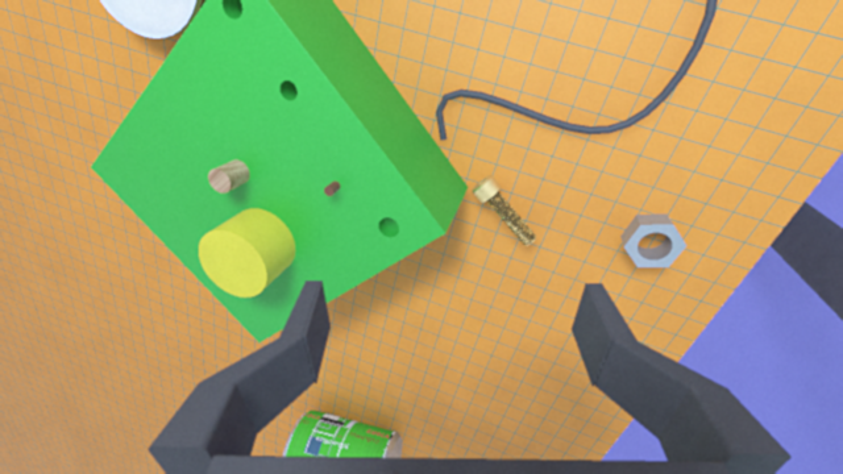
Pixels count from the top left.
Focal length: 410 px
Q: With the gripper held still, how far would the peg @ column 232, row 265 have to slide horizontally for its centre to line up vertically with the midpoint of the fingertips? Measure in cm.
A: 15.5
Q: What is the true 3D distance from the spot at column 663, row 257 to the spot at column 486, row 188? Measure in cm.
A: 12.6
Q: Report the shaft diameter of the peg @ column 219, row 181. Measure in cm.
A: 1.5
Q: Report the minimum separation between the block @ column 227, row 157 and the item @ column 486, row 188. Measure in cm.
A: 0.4
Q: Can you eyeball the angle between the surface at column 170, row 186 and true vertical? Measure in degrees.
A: 90
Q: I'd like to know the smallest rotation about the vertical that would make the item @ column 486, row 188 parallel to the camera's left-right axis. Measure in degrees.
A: 47
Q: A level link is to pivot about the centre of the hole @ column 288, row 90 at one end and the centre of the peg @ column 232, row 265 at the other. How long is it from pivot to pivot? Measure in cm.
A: 10.5
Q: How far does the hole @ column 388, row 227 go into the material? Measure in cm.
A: 0.9
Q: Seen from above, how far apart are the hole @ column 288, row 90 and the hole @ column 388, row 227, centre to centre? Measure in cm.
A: 9.5
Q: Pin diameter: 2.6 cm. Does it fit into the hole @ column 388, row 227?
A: no
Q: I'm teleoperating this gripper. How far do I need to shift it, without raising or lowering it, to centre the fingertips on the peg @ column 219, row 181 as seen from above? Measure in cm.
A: 15.7
